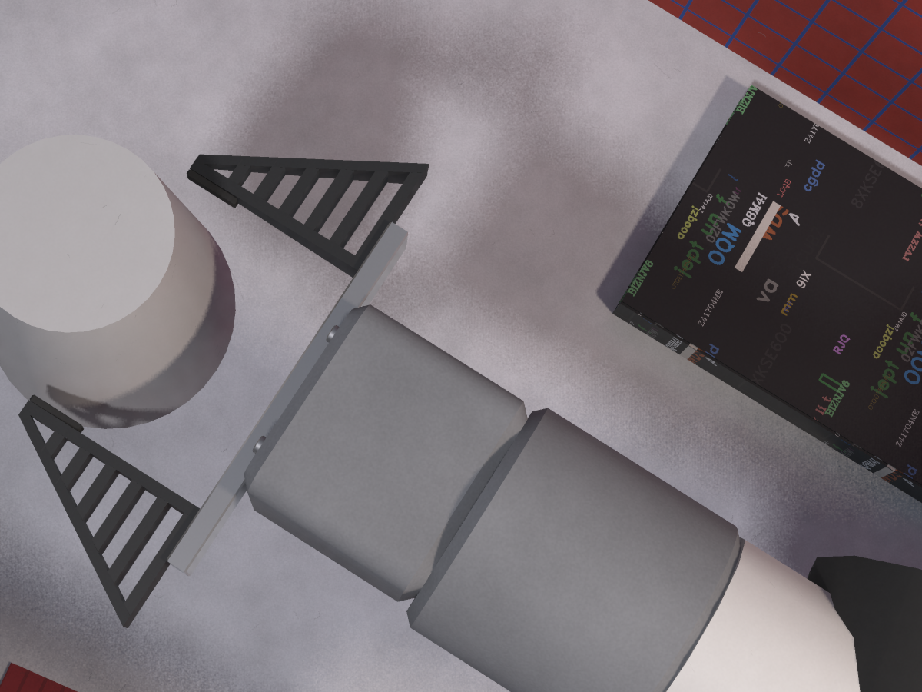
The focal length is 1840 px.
Relative to the camera, the cup located at <106, 285> sits at a depth of 44.9 cm.
The estimated depth of the spot at pixel <1, 375> from the camera is 78.7 cm.
Measured from the camera, the spot at pixel <747, 95> is 83.7 cm away.
Looking at the spot at pixel <308, 484> and the spot at pixel <708, 251>, what sits nearer the lens is the spot at pixel <308, 484>.
In camera coordinates, the spot at pixel <827, 318> has a depth of 81.7 cm.
Relative to the camera, the spot at pixel <745, 185> sits at a depth of 82.7 cm.
The direct distance between the spot at pixel <245, 533> and the cup located at <106, 285> works out to 34.8 cm.
Between the spot at pixel <1, 375> and the spot at pixel <747, 95>, the distance is 35.4 cm.
